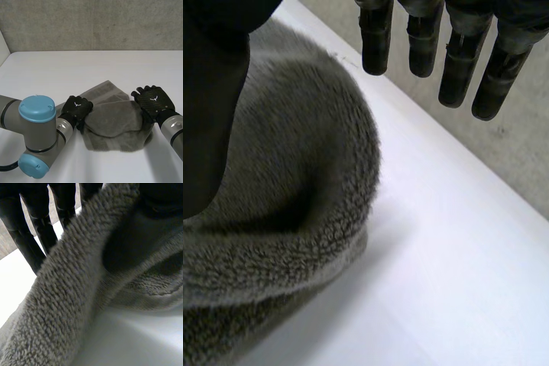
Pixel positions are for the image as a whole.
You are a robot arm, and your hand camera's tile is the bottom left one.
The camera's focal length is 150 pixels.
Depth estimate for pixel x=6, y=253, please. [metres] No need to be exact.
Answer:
0.59m
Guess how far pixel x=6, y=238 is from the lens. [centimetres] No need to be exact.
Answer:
58cm
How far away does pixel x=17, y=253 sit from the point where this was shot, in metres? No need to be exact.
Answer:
0.57m
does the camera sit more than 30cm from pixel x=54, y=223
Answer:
yes
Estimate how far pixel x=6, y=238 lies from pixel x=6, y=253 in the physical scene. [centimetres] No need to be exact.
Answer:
6cm
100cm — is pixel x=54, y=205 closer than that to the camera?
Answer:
yes
